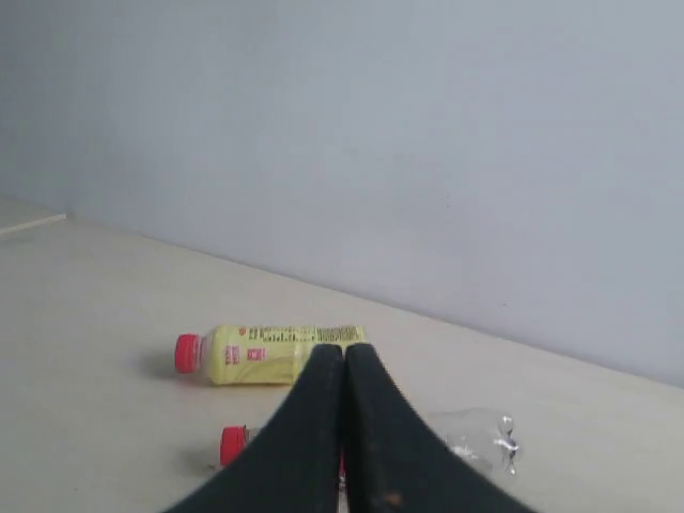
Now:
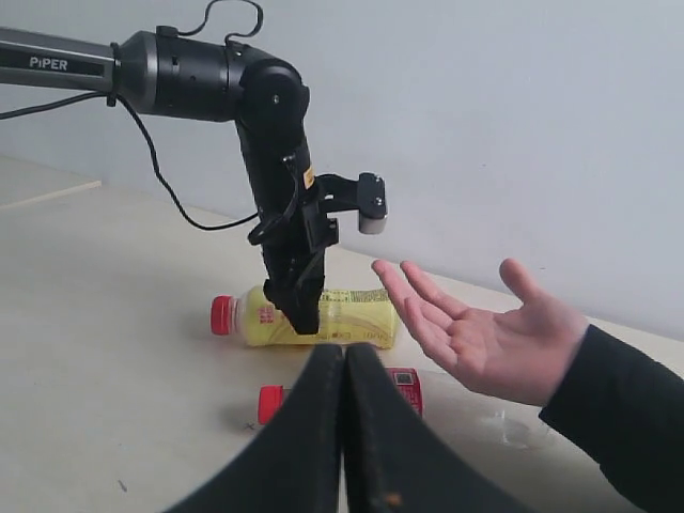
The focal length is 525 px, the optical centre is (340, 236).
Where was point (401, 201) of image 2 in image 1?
[368, 238]
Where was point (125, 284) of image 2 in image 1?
[87, 321]
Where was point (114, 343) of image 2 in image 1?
[74, 383]
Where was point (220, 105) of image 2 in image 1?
moved
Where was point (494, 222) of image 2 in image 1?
[458, 259]
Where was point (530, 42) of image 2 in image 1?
[489, 89]
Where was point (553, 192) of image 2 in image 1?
[513, 231]
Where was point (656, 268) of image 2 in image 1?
[612, 305]
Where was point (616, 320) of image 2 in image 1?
[575, 355]
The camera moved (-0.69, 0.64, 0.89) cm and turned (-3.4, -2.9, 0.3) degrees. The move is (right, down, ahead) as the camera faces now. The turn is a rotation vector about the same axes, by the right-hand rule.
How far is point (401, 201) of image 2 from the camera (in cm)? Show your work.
Same point in image 1: (368, 238)
Lens distortion: small
With the camera's turn undone = (368, 238) rotated by (3.4, 2.9, -0.3) degrees = (395, 207)
Parallax in x = 395 − 401 = -6 px, too small to triangulate
Estimated depth ≈ 73.8 cm
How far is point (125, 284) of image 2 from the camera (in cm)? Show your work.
Same point in image 1: (87, 321)
Lens distortion: small
With the camera's turn undone = (87, 321) rotated by (3.4, 2.9, -0.3) degrees = (121, 289)
Parallax in y = 289 − 284 = 5 px, too small to triangulate
Estimated depth ≈ 66.6 cm
